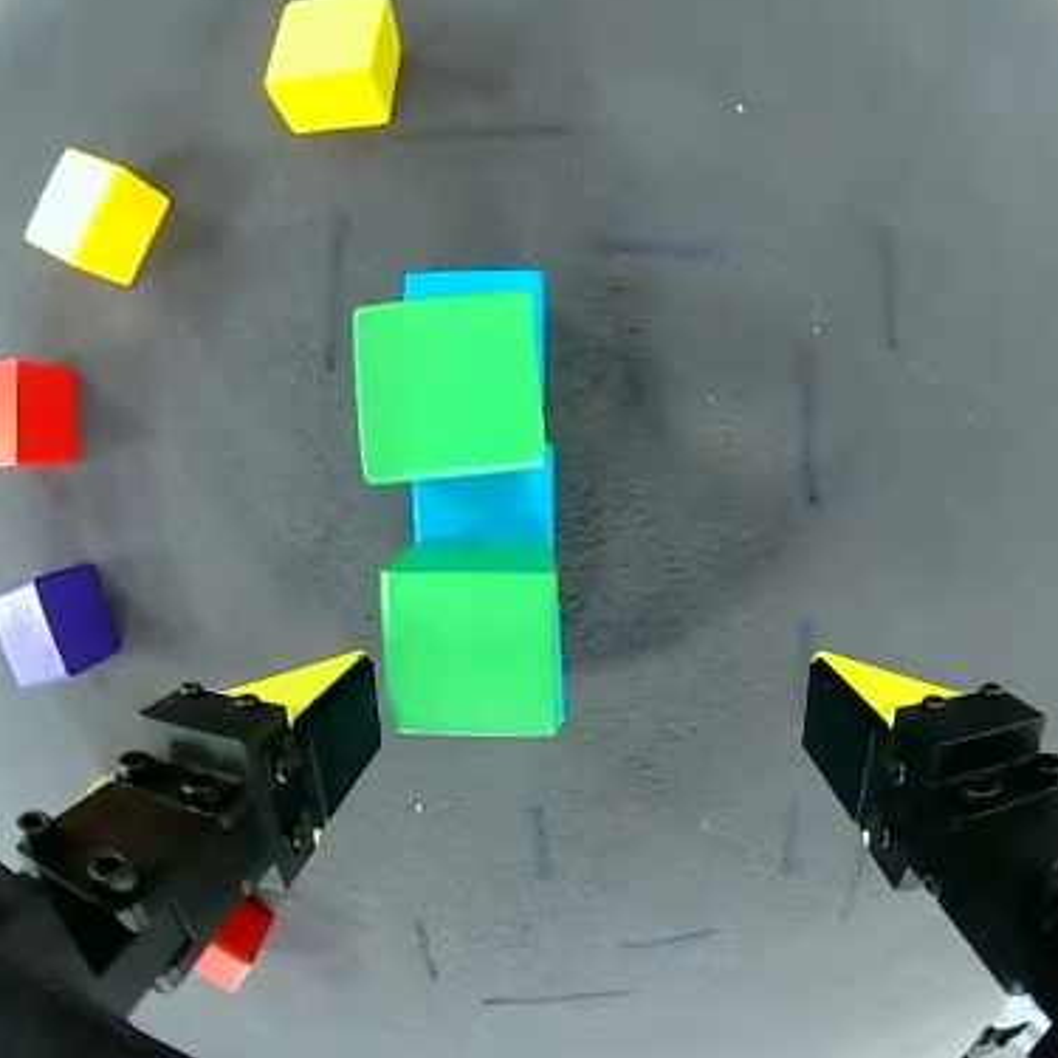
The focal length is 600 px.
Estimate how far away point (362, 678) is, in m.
0.10
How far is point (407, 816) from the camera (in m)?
0.15
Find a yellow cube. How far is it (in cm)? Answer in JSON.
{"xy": [334, 63], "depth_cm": 11.4}
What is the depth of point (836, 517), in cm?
16.7
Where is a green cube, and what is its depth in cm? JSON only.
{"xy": [447, 368], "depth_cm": 9.2}
